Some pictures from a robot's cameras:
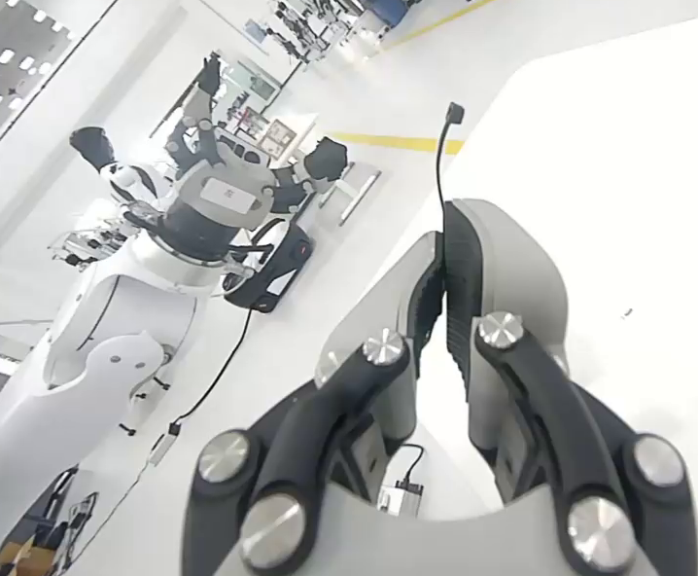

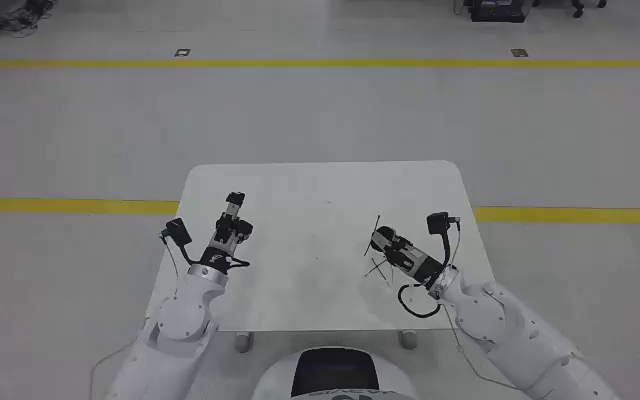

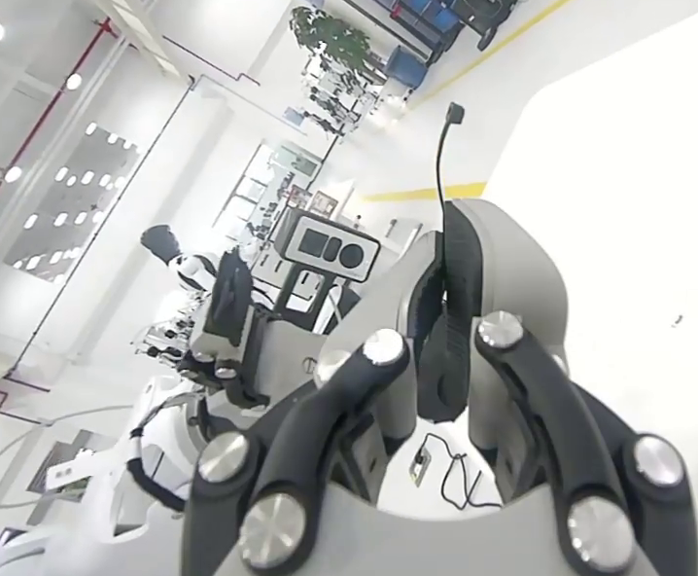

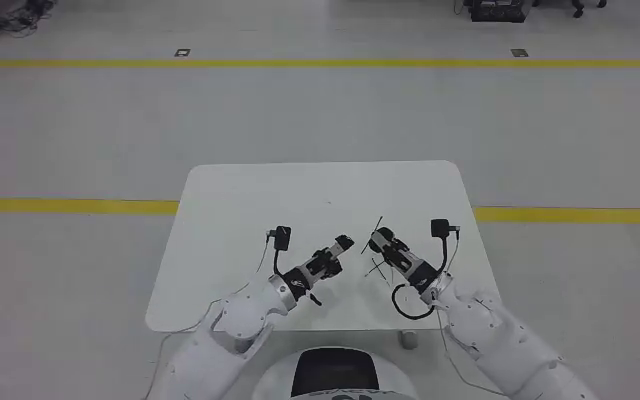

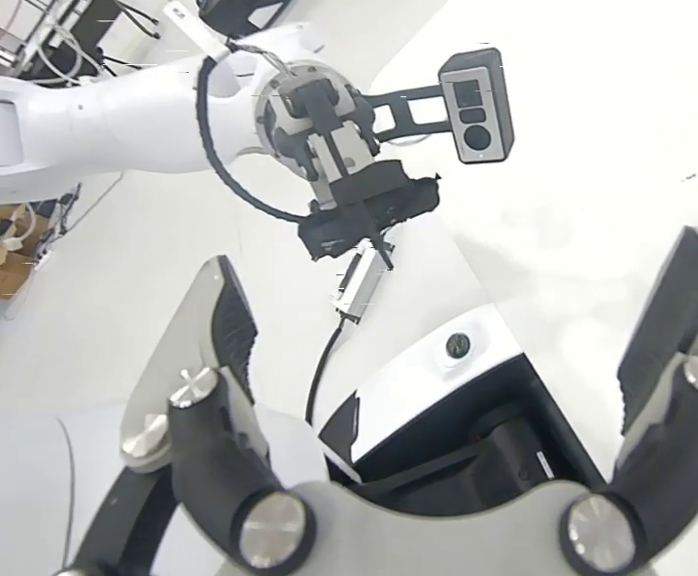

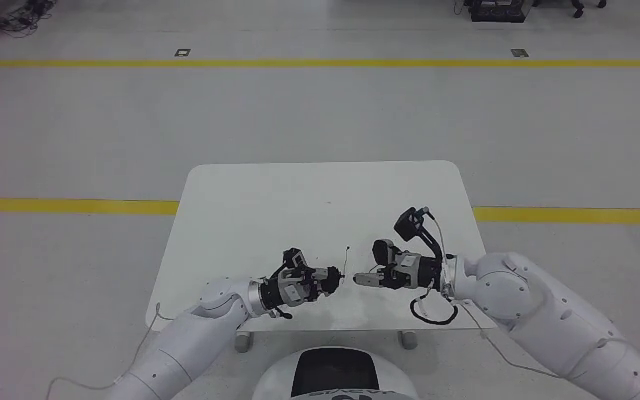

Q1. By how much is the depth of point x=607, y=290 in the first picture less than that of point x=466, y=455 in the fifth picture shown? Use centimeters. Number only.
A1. 38.5

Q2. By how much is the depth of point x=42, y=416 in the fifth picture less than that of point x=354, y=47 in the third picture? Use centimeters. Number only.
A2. 483.9

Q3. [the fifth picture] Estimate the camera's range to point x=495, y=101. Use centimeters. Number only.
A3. 23.5

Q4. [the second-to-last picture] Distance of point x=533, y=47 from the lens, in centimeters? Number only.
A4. 46.1

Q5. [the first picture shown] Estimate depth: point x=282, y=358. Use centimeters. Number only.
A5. 272.1

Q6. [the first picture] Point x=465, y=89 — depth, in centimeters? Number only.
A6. 254.9

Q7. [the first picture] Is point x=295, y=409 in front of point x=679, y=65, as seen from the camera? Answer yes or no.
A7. yes

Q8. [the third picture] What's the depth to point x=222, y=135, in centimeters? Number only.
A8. 699.4

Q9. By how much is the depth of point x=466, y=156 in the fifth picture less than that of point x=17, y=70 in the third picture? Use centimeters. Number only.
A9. 585.2

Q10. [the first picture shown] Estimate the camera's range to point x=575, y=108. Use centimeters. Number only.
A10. 53.2

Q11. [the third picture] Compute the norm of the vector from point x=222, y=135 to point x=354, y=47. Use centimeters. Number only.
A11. 273.2

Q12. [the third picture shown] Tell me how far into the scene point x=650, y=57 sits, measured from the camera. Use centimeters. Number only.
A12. 45.6

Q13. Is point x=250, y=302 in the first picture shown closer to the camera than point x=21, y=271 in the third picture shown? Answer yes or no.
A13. yes

